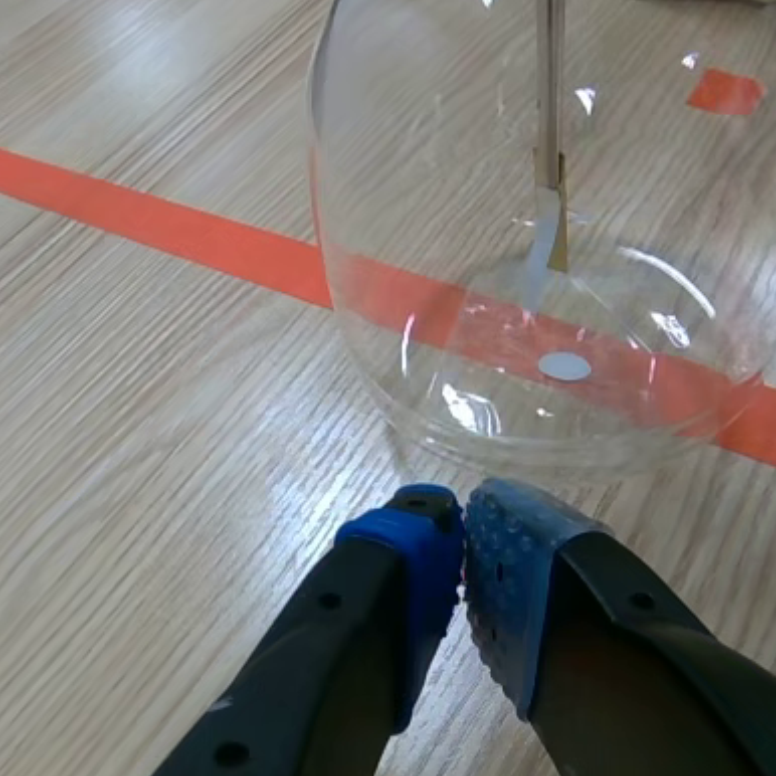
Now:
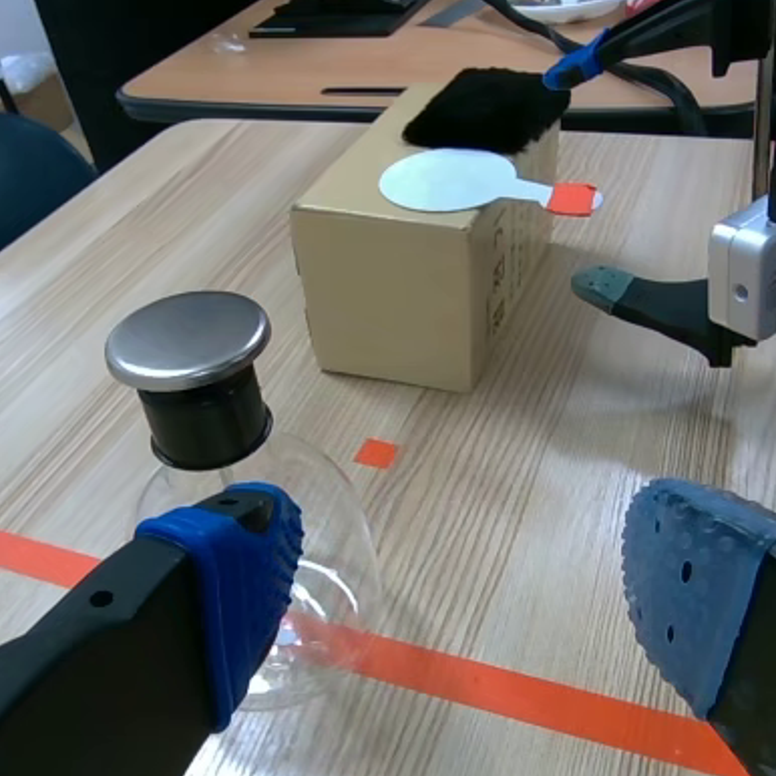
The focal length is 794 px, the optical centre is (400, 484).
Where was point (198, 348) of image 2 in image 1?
out of view
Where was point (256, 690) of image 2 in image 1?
[516, 450]
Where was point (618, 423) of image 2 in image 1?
out of view
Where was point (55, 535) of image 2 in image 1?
[199, 196]
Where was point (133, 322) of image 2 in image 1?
out of view
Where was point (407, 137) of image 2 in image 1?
out of view
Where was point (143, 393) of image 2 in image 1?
out of view
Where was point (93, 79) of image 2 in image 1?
out of view
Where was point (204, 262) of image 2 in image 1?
out of view
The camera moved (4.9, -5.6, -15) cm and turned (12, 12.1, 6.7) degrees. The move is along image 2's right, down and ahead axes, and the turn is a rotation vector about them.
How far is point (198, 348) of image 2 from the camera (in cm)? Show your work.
In image 1: out of view, so can't triangulate
Depth ≈ 23.0 cm
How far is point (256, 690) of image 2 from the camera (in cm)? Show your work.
In image 1: (516, 450)
Lens distortion: small
Corrected for the turn = (516, 450) rotated by (-12, -12.1, -6.7) degrees = (353, 614)
Disparity in x = 353 - 256 = 97 px
Pixels from centre = 353 - 400 = -47 px
Depth = (focal length · move right - pixels from centre · move ahead) / disparity = (794 · 4.9 - (-47) · (-15)) / 97 = (3890.6 - 705) / 97 = 3185.6 / 97 = 32.8 cm
